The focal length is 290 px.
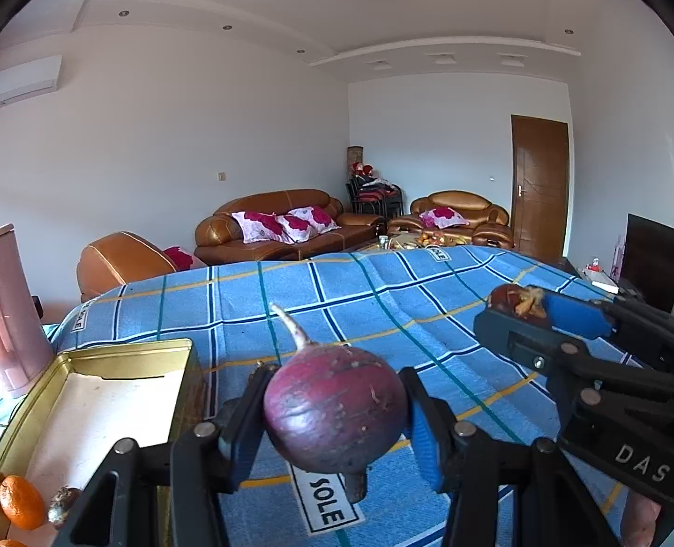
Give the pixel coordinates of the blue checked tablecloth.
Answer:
[390,304]

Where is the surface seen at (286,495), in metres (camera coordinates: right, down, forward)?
(-0.034, 0.147, 0.147)

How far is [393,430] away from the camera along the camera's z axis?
8.0cm

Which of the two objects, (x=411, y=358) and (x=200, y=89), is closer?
(x=411, y=358)

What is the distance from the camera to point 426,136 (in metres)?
3.820

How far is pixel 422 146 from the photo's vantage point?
12.786 feet

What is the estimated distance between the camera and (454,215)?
3.231 metres

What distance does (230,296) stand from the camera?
38.6 cm

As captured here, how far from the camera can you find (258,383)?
9.6 cm

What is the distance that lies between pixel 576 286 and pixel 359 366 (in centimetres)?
45.4

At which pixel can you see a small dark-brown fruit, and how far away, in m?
(514, 299), 0.115 m

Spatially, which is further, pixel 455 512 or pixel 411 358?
pixel 411 358

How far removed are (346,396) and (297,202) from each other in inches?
130.54

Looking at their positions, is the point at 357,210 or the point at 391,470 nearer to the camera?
the point at 391,470

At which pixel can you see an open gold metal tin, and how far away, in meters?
(123,356), 0.240 meters

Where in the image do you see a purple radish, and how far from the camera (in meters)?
[336, 410], 0.076 meters

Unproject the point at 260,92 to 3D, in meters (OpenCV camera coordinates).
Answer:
(-0.890, -2.169, 2.833)

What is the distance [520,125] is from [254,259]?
155.97 inches

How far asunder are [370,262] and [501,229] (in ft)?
10.712

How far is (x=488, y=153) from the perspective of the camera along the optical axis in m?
3.454

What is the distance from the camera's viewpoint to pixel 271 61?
2.822m
